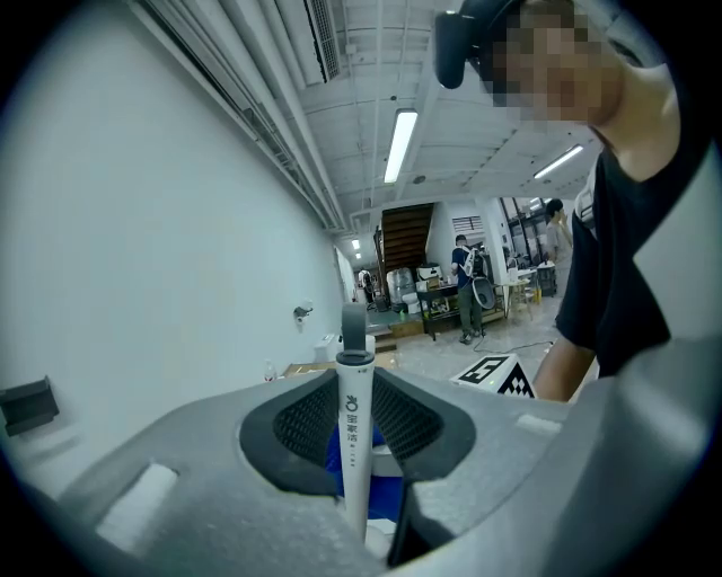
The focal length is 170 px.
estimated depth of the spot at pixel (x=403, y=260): 15 feet
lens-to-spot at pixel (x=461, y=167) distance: 8 feet
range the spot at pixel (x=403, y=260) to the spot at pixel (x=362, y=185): 8 feet
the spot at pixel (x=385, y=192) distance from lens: 10 feet
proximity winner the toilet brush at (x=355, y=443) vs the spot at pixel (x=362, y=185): the toilet brush at (x=355, y=443)
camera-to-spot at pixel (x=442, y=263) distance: 13 feet
